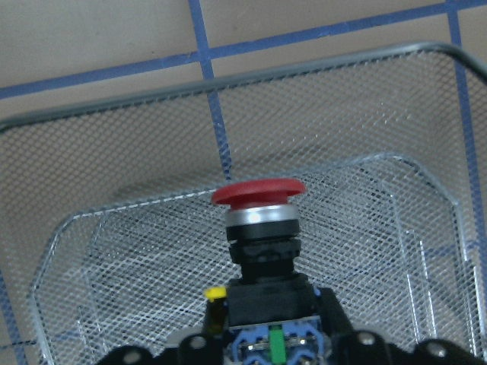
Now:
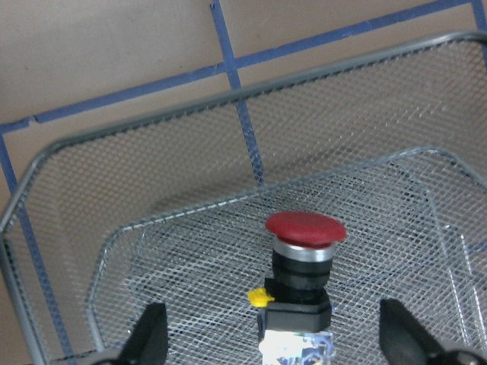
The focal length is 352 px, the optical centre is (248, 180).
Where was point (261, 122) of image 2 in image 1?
[227, 116]
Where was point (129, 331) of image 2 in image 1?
[73, 323]
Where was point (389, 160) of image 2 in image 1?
[352, 164]
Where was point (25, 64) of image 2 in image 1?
out of view
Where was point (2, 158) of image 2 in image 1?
out of view
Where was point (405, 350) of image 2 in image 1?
on the gripper
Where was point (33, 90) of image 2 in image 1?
out of view
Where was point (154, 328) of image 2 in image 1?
on the gripper
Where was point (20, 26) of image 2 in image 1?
out of view
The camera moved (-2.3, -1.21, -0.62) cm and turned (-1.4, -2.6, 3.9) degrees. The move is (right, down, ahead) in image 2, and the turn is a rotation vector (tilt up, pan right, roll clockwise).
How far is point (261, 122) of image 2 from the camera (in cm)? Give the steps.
Match in image 1: (227, 116)
Lens distortion: small
With the camera's turn undone = (227, 116) rotated by (1.4, 2.6, -3.9) degrees = (238, 108)
Shift in x = 238 - 261 = -23 px
Pixels from centre = 238 - 248 = -10 px
Depth = (focal length × move right - pixels from centre × move ahead) / shift = (352 × (-2.3) - (-10) × (-0.62)) / (-23) = (-809.6 - 6.2) / (-23) = -815.8 / (-23) = 35.5 cm
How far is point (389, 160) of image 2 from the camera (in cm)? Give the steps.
Match in image 1: (352, 164)
Lens distortion: small
With the camera's turn undone = (352, 164) rotated by (1.4, 2.6, -3.9) degrees = (368, 147)
Shift in x = 368 - 389 = -21 px
Pixels from centre = 368 - 248 = 120 px
Depth = (focal length × move right - pixels from centre × move ahead) / shift = (352 × (-2.3) - 120 × (-0.62)) / (-21) = (-809.6 - (-74.4)) / (-21) = -735.2 / (-21) = 35.0 cm
